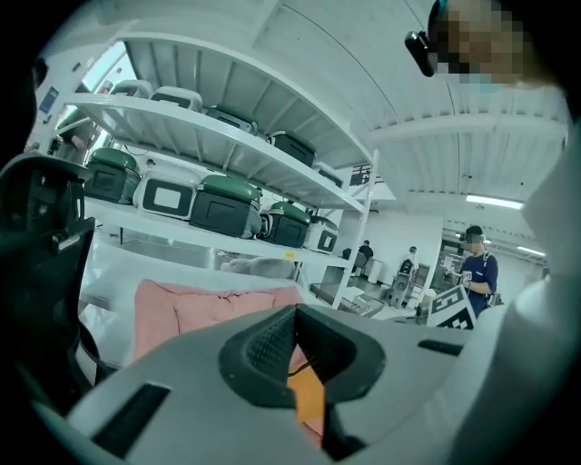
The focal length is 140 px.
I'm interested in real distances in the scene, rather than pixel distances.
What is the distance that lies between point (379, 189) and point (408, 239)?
1.749m

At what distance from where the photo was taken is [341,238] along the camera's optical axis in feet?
16.540

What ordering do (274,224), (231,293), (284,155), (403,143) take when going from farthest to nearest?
(403,143) → (274,224) → (284,155) → (231,293)

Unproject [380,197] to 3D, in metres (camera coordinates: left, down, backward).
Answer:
(-2.287, -0.990, -3.186)

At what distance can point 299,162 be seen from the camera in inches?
23.61

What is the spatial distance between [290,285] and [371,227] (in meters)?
4.052

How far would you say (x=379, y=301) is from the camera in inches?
51.22

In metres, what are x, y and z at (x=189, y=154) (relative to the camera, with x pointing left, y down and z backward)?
(0.739, -0.569, -0.748)

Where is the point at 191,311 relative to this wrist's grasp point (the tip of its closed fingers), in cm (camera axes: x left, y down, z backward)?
(33.6, 19.3, -23.4)

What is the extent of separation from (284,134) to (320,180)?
1.042ft

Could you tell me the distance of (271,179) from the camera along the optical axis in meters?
0.941

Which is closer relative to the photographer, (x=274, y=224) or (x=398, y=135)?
(x=274, y=224)

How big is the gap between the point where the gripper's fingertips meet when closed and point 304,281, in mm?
1355

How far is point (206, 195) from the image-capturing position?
523mm

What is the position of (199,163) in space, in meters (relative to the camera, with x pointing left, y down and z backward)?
(0.691, -0.521, -0.819)

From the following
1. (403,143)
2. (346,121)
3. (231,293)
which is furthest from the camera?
(403,143)

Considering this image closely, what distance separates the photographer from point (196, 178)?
1.846 ft

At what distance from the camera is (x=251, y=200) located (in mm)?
582

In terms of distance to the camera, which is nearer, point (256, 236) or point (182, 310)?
point (182, 310)

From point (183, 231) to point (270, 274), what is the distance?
3.309 ft

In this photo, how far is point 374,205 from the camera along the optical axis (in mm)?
4057

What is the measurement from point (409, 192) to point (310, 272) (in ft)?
10.726

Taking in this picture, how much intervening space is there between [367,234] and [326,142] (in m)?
4.142

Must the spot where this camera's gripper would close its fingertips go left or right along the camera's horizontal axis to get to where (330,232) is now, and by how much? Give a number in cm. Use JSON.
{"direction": "right", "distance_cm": 27.4}

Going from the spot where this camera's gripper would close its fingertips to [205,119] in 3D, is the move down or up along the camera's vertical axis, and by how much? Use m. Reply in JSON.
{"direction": "up", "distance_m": 0.480}

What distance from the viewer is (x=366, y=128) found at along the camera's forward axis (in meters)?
1.584

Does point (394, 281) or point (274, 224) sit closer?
point (274, 224)
